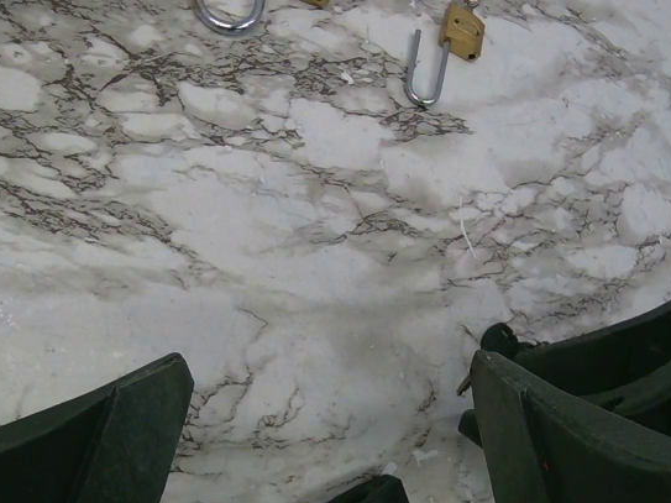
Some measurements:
> how far forward along the gripper's axis is the brass padlock at (x=462, y=27) relative to the finger tips
In the gripper's forward direction, the gap from the tips to the brass padlock at (x=462, y=27) measures 26.5 centimetres.
> Where does the brass padlock at (x=462, y=27) sit, left or right, with respect to the gripper?
Relative to my fingers, the brass padlock at (x=462, y=27) is on my right.
